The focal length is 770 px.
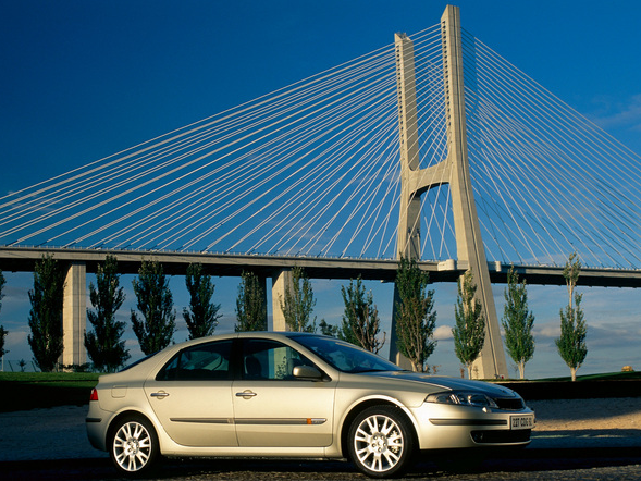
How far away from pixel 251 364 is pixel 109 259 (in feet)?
134

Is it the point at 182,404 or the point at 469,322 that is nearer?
the point at 182,404

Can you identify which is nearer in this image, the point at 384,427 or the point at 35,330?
the point at 384,427

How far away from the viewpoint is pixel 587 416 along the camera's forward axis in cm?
1745

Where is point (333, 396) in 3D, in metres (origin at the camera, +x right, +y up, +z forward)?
(0.12, -1.46, 7.25)

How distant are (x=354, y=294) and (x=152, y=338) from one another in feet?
44.1

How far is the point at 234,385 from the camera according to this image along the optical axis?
25.3 ft

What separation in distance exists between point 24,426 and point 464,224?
3657 centimetres

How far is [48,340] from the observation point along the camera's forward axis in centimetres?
4451

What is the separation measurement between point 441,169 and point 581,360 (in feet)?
47.9

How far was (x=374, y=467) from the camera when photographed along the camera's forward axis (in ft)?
23.2

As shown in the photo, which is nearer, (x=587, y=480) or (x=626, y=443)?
(x=587, y=480)

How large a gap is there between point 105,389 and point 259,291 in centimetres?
4069

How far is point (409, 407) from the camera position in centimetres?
702

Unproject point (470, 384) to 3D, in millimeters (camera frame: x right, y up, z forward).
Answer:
(1430, -1374, 7405)

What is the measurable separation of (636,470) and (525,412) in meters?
1.10

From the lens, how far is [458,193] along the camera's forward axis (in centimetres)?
4769

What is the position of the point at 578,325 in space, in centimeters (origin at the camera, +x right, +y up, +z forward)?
(1382, -458, 4178)

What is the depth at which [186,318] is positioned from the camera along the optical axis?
155ft

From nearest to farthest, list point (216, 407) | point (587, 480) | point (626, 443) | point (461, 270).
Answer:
point (587, 480), point (216, 407), point (626, 443), point (461, 270)

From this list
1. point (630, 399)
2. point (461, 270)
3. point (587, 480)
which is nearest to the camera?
point (587, 480)

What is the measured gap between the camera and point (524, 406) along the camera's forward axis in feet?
25.2

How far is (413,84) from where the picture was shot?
50.7 metres
